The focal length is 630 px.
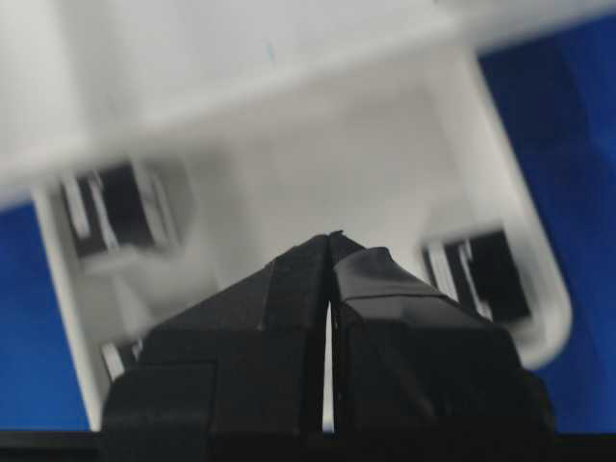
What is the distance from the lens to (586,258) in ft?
1.288

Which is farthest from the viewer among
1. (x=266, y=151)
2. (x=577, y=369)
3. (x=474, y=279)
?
(x=266, y=151)

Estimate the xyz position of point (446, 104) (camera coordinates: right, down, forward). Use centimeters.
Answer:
(9.3, -8.9, 41.1)

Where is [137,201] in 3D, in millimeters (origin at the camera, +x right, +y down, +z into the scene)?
(-99, -23, 370)

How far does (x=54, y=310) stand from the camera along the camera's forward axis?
1.380 ft

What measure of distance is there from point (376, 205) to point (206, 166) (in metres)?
0.118

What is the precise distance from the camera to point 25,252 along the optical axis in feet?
1.407

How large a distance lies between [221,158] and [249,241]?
0.198ft

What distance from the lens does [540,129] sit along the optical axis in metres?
0.407

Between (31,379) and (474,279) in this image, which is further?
(31,379)

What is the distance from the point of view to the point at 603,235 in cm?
39.4

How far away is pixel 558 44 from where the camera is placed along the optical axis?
411 mm

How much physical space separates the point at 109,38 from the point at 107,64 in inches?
0.65

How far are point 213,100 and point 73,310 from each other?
14.8cm

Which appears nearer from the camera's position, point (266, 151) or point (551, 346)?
point (551, 346)

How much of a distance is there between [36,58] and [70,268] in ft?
0.410

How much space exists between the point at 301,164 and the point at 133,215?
116 mm

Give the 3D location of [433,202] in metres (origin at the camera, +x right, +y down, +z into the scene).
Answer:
(0.084, -0.024, 0.404)

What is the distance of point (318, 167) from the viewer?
0.416m

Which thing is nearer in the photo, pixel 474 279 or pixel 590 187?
pixel 474 279

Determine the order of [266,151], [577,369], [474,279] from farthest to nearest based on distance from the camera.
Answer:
[266,151] → [577,369] → [474,279]

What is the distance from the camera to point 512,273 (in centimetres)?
34.0

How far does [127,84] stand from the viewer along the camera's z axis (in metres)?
0.356
